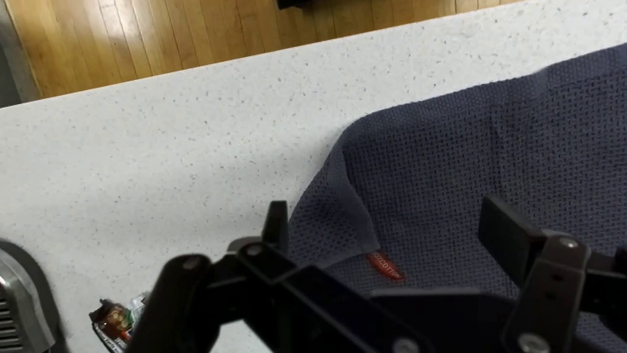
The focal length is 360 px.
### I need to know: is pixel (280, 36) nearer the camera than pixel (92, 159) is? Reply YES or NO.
NO.

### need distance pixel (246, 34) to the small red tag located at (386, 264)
That's roughly 1.026 m.

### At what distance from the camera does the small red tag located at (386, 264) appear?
About 0.327 m.

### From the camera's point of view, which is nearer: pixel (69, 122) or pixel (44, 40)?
Going with pixel (69, 122).

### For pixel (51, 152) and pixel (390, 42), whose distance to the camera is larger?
Pixel (51, 152), it's more distant.

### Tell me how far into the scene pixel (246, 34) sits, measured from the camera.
Depth: 1.156 m.

